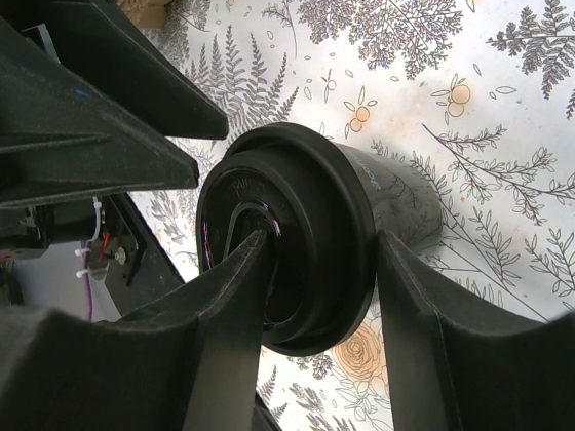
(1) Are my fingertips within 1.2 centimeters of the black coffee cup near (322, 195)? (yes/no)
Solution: no
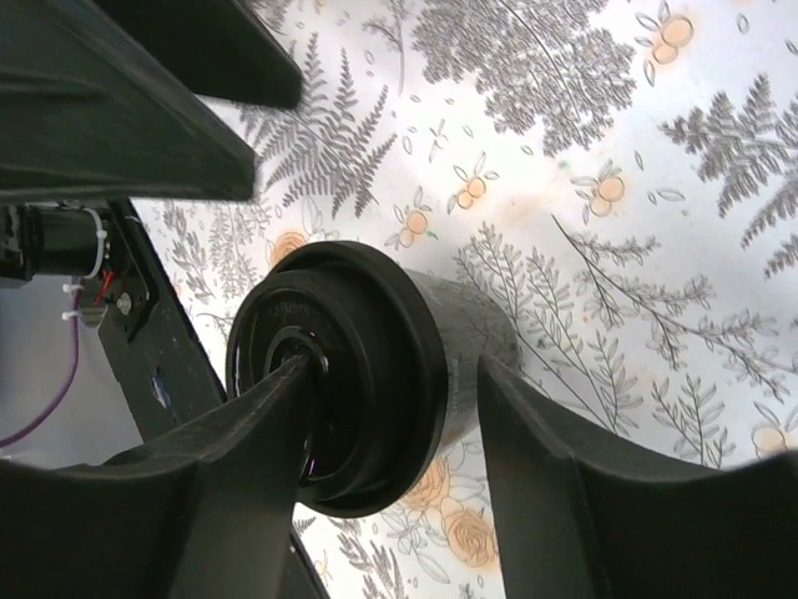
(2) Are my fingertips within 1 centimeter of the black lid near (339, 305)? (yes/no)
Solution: no
